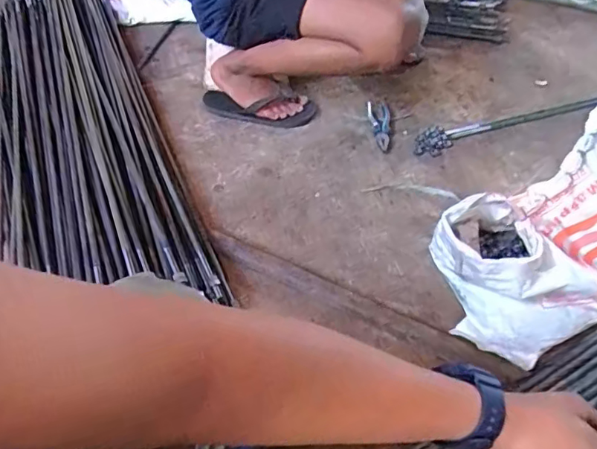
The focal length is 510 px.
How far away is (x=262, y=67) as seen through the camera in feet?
3.735

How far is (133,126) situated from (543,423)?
1.054 m

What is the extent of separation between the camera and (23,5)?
1377 mm

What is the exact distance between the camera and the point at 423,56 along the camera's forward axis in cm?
145.0

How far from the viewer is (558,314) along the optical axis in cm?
84.9

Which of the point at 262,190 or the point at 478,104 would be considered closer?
the point at 262,190

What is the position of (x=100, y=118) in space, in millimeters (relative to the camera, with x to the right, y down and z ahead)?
(-470, -253, 1183)

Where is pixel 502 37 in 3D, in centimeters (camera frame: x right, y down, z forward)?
(59.3, -54.5, 151.7)

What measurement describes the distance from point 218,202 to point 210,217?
44 millimetres

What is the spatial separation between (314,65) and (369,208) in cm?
31.4

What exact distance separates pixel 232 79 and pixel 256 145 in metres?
0.176

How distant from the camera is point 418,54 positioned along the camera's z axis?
144.5 centimetres

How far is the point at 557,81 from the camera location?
143.2 centimetres

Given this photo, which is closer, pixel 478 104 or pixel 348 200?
pixel 348 200

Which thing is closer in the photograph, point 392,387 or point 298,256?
point 392,387

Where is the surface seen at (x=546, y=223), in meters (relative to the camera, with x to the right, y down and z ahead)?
(0.453, -0.003, 0.954)

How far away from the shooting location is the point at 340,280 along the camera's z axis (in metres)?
0.933

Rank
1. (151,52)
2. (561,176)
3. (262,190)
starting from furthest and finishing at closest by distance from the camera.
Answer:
(151,52), (262,190), (561,176)

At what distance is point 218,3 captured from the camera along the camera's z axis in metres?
1.069

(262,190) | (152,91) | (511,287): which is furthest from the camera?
(152,91)

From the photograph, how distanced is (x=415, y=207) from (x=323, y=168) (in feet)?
0.710

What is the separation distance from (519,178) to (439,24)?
59.5 centimetres

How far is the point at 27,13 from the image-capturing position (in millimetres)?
1381
